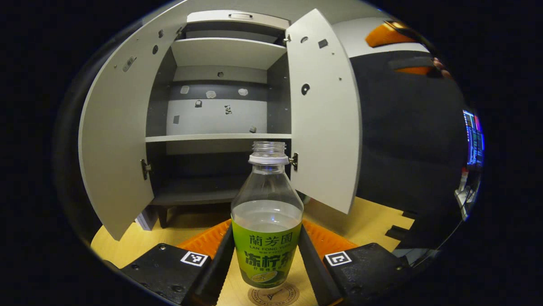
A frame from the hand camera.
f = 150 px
What is the distance between the camera and the cabinet near x=222, y=142? Measure in metres. It may not be in the frame, in which case answer 'none'.
0.604 meters
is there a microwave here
nope
Point to a bottle, then give the depth in metres. It may not be in the frame, in which case answer 'none'.
x=267, y=219, 0.092 meters
what depth is the spot at pixel x=293, y=238 at
Measure in metres.
0.097 meters
